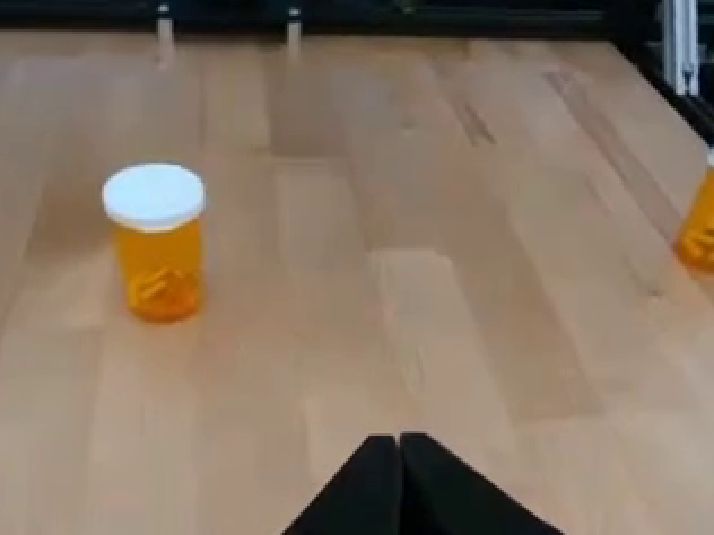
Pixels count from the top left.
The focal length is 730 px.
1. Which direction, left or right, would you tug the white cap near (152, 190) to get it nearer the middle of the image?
Right.
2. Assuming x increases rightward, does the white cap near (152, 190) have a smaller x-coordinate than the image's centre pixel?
Yes.
